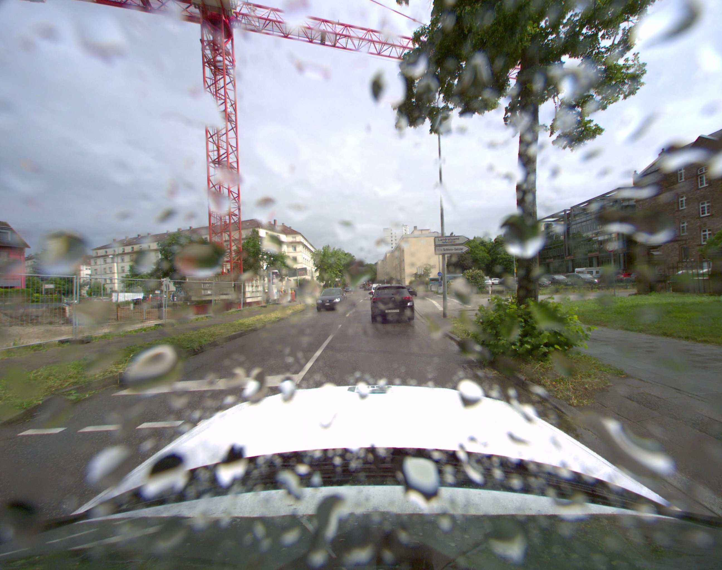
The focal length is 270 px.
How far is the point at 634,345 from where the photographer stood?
5.12 meters

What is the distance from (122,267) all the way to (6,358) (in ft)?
319

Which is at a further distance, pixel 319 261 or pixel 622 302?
pixel 319 261

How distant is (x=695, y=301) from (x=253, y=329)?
1669 centimetres

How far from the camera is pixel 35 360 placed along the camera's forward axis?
5978 mm

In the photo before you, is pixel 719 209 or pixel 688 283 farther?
pixel 719 209

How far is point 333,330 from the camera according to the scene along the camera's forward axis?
30.0ft

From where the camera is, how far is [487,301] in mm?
5562

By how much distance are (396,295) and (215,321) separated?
28.0 ft

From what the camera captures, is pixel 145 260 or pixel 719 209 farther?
pixel 145 260

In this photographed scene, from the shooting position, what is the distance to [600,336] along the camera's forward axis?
6044mm

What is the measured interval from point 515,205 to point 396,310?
19.7ft

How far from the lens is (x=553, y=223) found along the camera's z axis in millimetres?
72904

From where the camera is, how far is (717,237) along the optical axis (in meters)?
29.7

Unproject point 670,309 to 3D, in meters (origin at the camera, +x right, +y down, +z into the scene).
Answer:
(9.23, 0.79, 8.19)

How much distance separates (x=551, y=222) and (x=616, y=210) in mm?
23139

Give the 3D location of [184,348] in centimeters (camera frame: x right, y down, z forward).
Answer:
(-468, 165, 695)

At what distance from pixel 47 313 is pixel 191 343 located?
48.3 m

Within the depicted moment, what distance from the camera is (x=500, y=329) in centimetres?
506

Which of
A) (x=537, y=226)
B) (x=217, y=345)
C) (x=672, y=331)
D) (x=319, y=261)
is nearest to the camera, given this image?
(x=537, y=226)

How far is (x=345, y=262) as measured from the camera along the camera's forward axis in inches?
2465

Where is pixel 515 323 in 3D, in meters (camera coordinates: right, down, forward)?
(2.75, 0.74, 4.98)

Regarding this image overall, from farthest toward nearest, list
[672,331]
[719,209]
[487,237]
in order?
[719,209] → [487,237] → [672,331]
